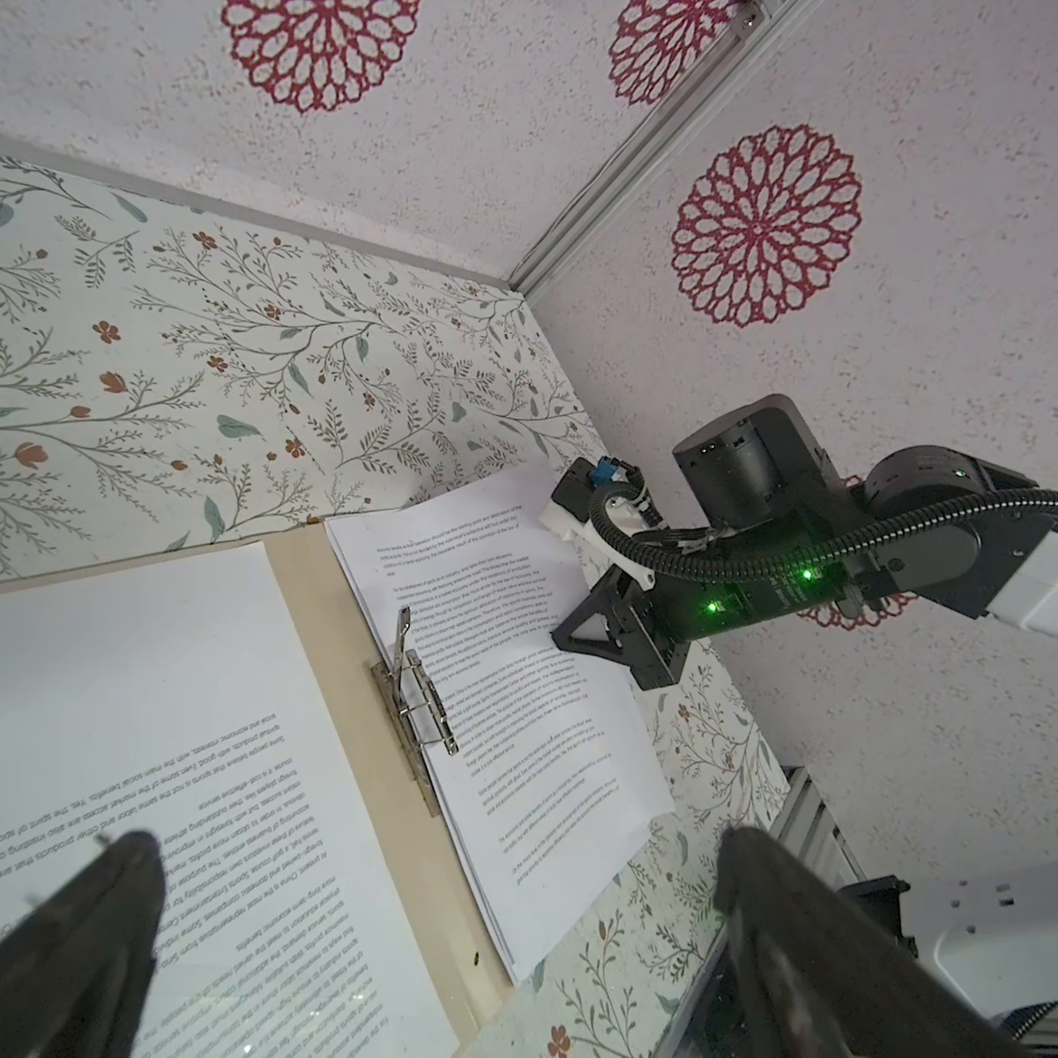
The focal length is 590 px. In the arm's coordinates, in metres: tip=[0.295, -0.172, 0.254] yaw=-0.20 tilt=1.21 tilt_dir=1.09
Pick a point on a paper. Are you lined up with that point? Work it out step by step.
Paper: pixel (115, 703)
Where the gripper would land, going straight down: (97, 959)
Error right in the image ≈ -0.023 m (measured parallel to the ground, though from here the point appears right of the landing spot)
Error up in the image ≈ 0.100 m
Image right, in the arm's axes = (cos(yaw), sin(yaw)) = (cos(-0.20), sin(-0.20)) = (0.980, -0.199)
Image up, in the arm's axes = (-sin(yaw), cos(yaw)) = (0.199, 0.980)
Move = error right × image right + error up × image up = -0.023 × (0.980, -0.199) + 0.100 × (0.199, 0.980) = (-0.003, 0.103) m
New position = tip + move = (0.295, -0.172) + (-0.003, 0.103) = (0.292, -0.069) m
Distance to move = √((-0.003)² + 0.103²) = 0.103 m
Lined up (within 0.02 m)? 0.103 ≥ 0.02, so no
